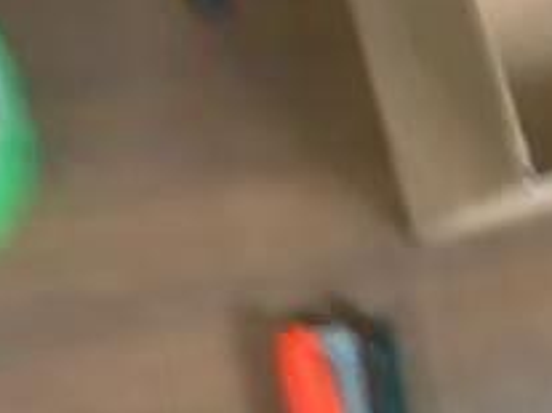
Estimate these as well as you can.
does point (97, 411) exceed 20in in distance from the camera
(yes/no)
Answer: No
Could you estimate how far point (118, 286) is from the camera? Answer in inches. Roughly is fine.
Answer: 12
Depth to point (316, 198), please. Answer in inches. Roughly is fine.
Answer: 13
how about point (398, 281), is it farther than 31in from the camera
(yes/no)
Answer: No
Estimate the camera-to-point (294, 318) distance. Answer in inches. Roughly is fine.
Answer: 13
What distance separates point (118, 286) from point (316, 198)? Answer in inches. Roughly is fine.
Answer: 3
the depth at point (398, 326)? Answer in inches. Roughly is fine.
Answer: 13
